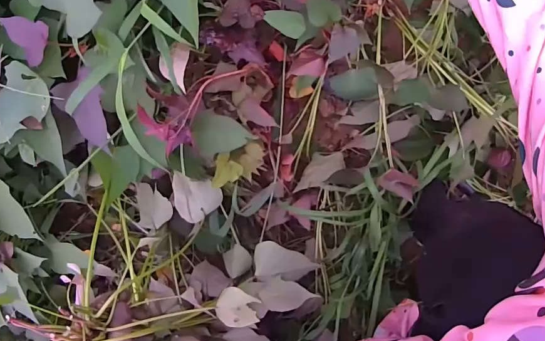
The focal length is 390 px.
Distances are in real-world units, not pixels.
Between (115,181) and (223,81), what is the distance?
0.178 metres

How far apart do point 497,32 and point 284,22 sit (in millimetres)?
222

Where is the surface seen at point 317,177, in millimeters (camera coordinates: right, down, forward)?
(67, 12, 579)

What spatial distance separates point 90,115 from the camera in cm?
36.7

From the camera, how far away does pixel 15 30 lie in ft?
1.078

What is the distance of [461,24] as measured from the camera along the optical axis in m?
0.505

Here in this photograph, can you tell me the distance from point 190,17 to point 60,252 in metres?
0.365

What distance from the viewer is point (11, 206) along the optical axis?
1.347 feet

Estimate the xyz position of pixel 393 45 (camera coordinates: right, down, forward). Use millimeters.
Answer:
(187, -186, 547)

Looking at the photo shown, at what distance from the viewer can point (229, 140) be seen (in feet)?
1.429

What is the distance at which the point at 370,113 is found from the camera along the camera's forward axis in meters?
0.569

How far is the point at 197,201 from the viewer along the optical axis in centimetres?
52.3

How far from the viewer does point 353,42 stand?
1.221 ft

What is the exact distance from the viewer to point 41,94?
0.354 meters

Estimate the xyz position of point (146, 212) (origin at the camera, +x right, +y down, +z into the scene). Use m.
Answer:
(-0.198, 0.071, 0.592)
